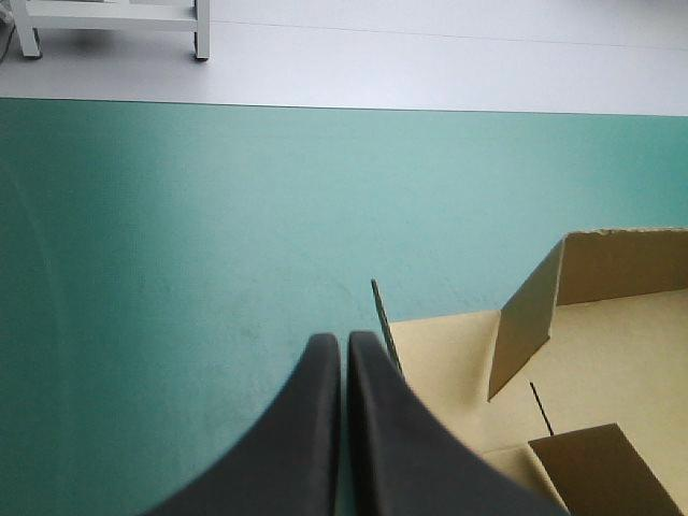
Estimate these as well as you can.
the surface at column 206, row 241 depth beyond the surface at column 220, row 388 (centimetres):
9.0
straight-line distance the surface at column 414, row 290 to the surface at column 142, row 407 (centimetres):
24.3
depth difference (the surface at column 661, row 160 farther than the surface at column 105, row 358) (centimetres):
32.7
